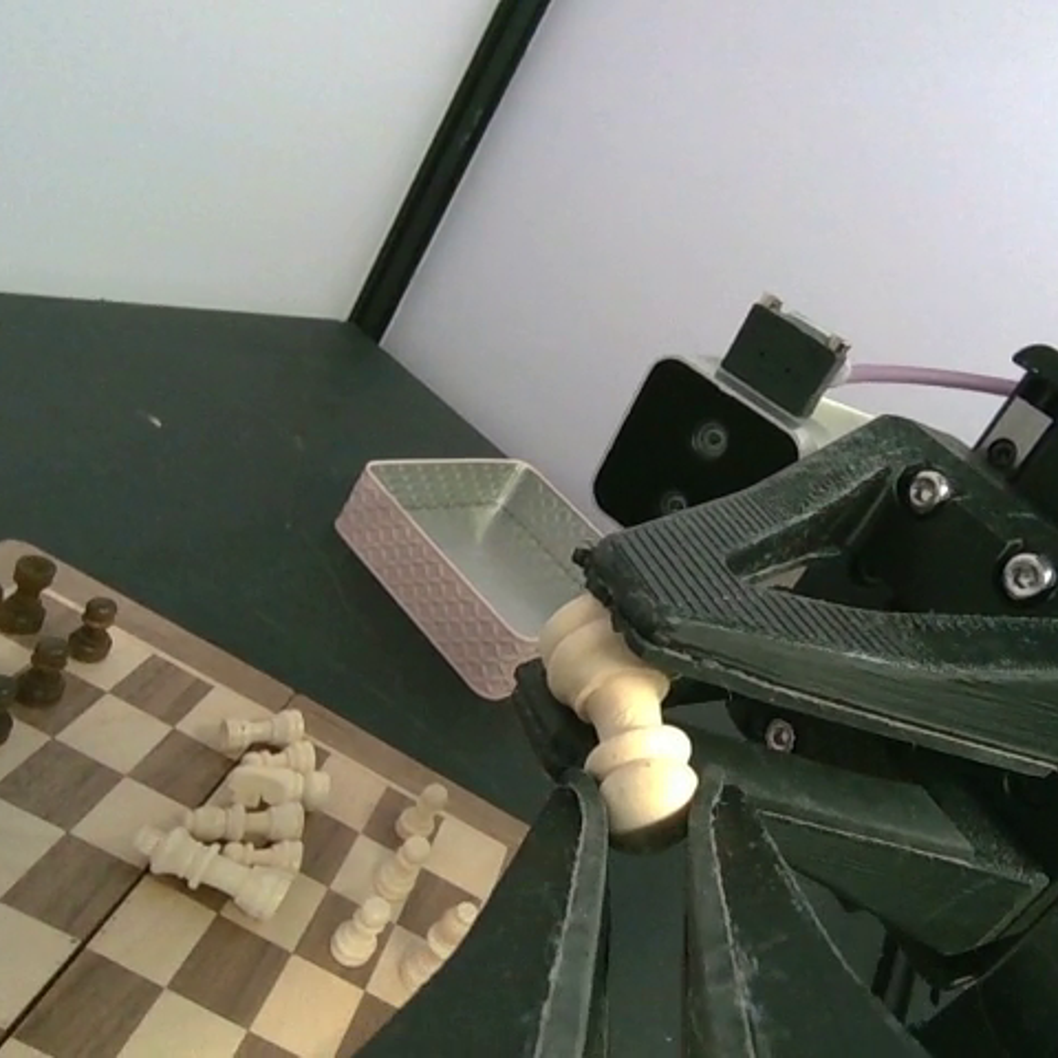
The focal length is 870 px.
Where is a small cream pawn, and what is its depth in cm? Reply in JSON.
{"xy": [355, 937], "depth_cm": 31.3}
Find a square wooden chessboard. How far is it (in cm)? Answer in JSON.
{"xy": [76, 953], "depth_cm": 27.2}
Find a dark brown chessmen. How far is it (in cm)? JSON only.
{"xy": [91, 644], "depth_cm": 35.0}
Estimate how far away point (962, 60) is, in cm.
65.7
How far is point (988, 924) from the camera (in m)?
0.12
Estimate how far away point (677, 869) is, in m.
0.49
